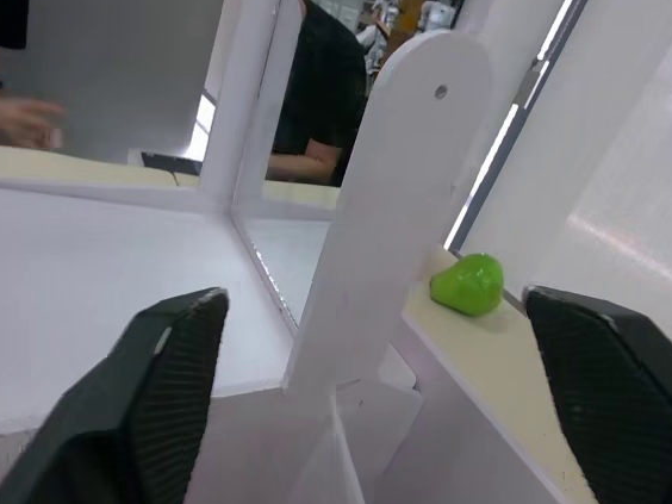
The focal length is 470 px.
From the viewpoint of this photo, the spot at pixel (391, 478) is 21.9cm away.
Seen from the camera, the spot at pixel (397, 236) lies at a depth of 14.4cm.
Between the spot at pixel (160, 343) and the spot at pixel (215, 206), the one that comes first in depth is the spot at pixel (160, 343).
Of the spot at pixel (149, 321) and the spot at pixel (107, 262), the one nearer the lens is the spot at pixel (149, 321).
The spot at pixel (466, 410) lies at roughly 18.7cm from the camera.
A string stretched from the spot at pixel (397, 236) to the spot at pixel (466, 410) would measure 8.8cm.
